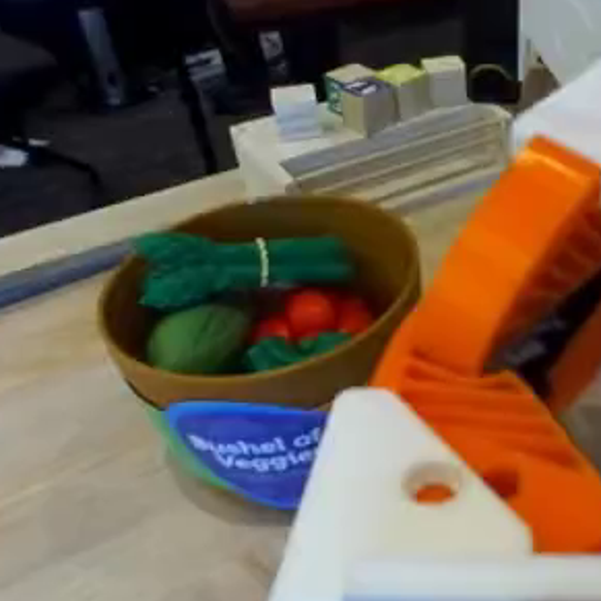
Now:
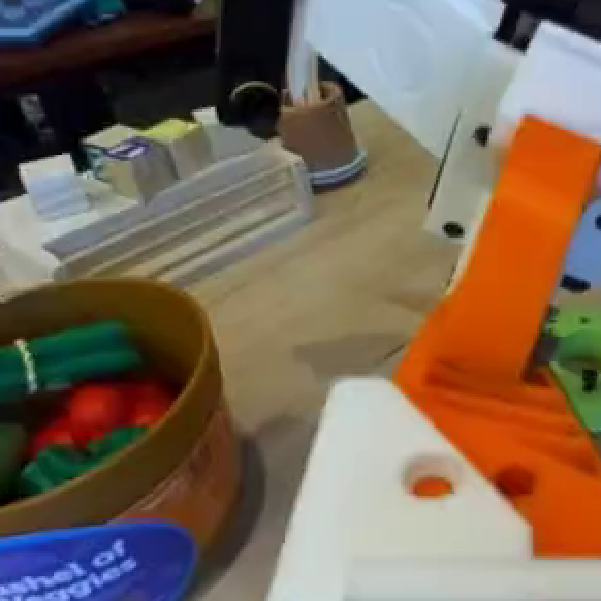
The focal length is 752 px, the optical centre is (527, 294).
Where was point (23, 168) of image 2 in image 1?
[274, 92]
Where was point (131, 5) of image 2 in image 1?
out of view
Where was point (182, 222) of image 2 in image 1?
[397, 160]
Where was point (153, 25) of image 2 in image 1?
out of view
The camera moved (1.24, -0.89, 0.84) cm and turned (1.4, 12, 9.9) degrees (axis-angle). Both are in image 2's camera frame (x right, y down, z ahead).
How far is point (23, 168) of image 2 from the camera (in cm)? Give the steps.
Same point in image 1: (274, 92)
Lens distortion: small
With the camera's turn undone = (274, 92) rotated by (-1.4, -12, -9.9) degrees = (51, 157)
Shift in x = 51 - 23 = 28 px
Pixels from centre = 51 - 527 = -476 px
Depth = (focal length · move right - pixels from centre · move ahead) / shift = (752 · 1.24 - (-476) · 0.84) / 28 = (932.48 - (-399.84)) / 28 = 1332.32 / 28 = 47.6 cm
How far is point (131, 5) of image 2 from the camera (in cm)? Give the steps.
Same point in image 1: out of view, so can't triangulate
Estimated depth ≈ 143.4 cm
